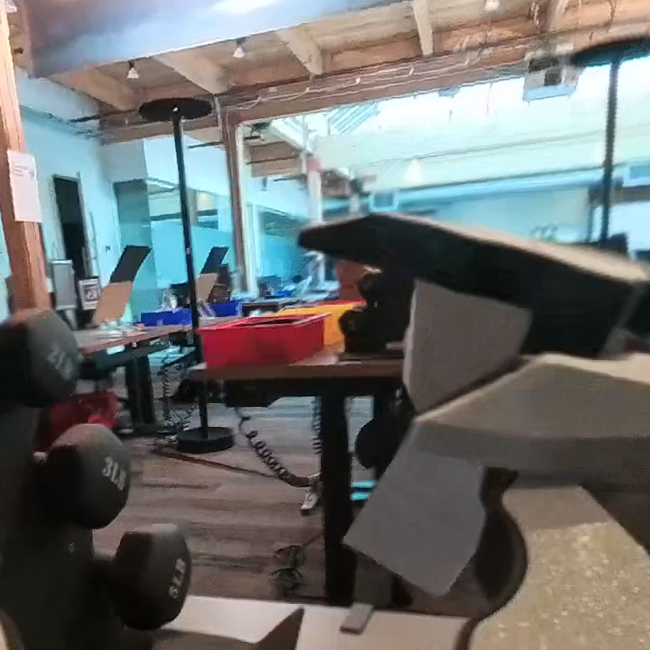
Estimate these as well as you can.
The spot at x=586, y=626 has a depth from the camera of 0.078 m.
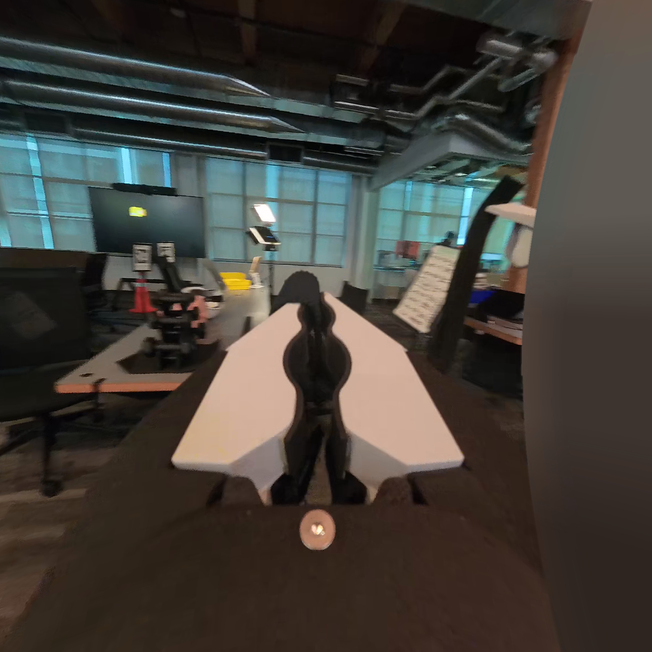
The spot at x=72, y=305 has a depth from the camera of 1.695 m.
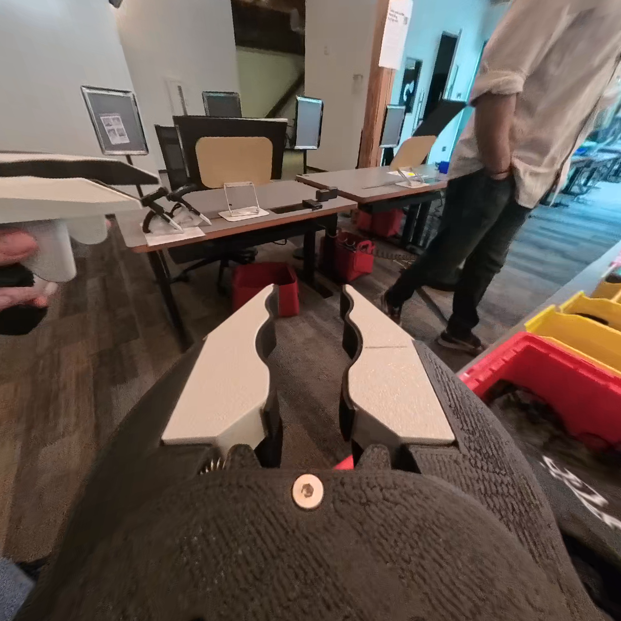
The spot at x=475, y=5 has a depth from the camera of 4.705 m.
